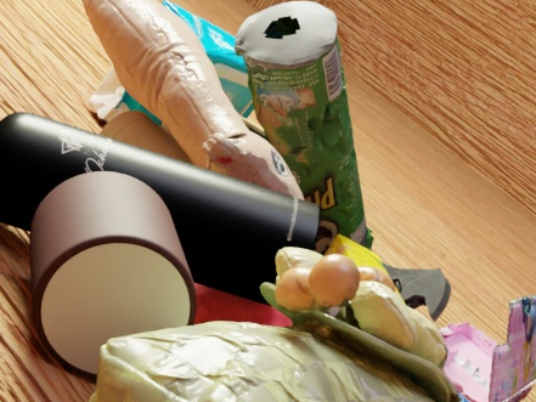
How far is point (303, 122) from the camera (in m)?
0.788
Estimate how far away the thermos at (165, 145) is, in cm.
76.3
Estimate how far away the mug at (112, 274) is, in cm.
53.8
